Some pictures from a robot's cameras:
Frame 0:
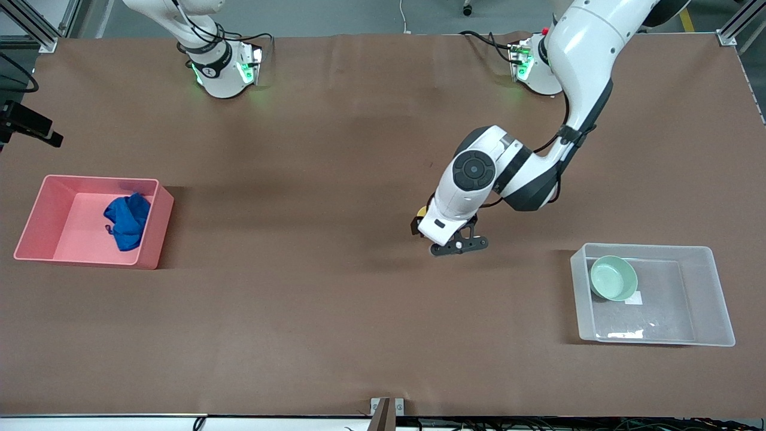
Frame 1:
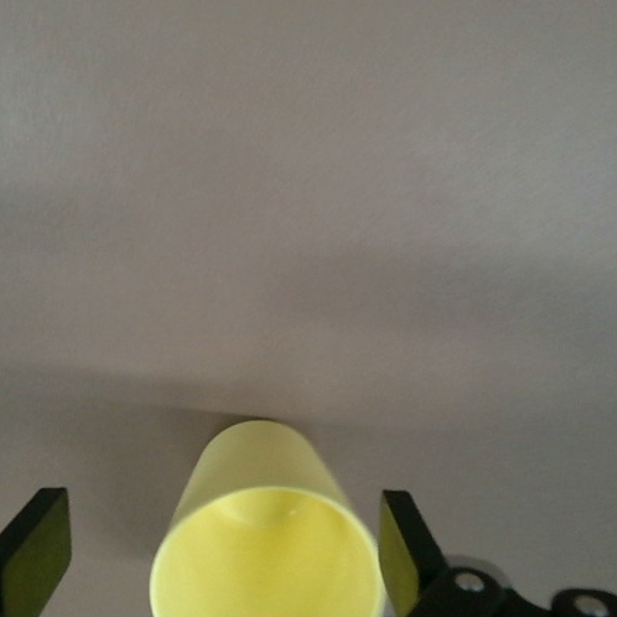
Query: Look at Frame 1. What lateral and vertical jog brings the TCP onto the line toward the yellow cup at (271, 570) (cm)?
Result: 1.5 cm right and 5.1 cm down, roughly.
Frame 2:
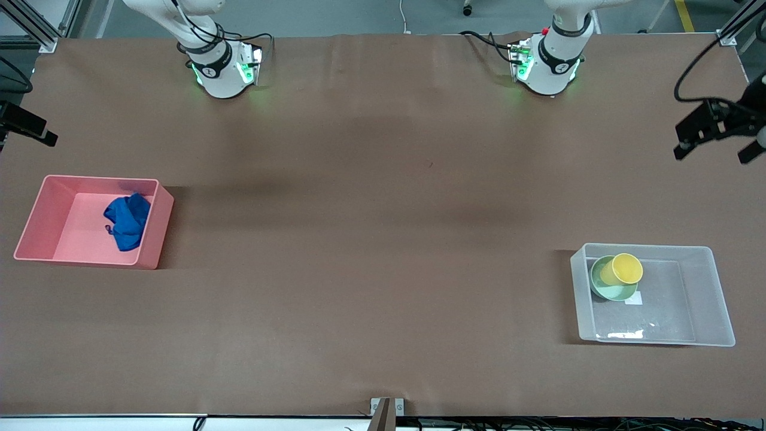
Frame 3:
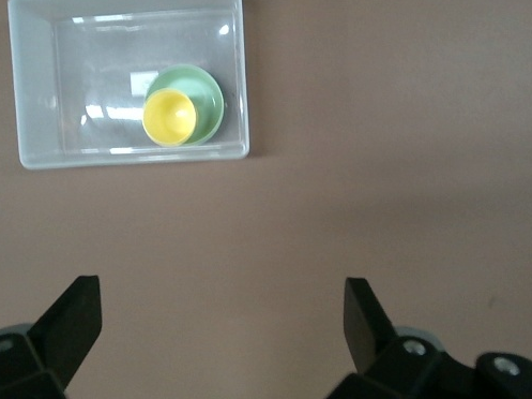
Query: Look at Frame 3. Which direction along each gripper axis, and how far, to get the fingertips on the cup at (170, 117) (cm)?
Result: Looks like 10.0 cm left, 6.5 cm up and 42.9 cm forward.
